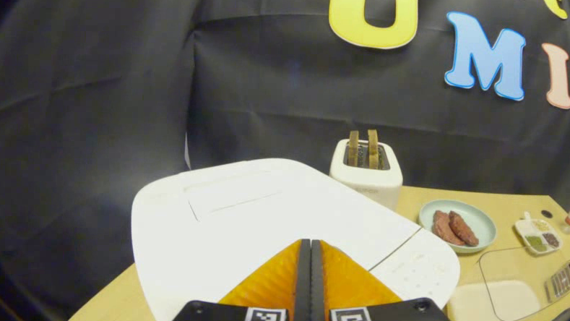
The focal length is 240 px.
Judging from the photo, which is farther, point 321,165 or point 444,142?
point 321,165

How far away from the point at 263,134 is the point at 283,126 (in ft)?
0.285

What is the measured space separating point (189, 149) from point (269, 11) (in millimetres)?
727

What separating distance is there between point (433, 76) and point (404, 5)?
0.286m

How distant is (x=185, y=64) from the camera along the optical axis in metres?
0.795

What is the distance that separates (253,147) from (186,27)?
62.7 centimetres

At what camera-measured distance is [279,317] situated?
0.212 feet

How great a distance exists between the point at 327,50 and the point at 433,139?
0.475 m

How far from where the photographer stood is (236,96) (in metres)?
0.807

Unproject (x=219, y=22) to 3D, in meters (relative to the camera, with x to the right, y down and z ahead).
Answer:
(-0.272, -0.606, 0.728)

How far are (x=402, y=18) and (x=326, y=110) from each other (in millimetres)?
440

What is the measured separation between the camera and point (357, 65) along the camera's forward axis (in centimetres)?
63.9

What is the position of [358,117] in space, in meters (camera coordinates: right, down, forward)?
(0.236, -0.155, 0.700)

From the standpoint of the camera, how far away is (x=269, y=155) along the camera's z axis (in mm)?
852

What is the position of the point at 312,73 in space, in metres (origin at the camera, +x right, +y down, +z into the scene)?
(0.086, -0.319, 0.693)

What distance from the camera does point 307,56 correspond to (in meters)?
0.675

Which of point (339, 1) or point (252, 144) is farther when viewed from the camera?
point (252, 144)

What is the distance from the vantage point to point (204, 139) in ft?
3.053

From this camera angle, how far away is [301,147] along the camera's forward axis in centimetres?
80.1

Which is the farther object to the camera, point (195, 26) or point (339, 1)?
point (195, 26)

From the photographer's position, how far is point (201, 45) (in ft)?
2.584
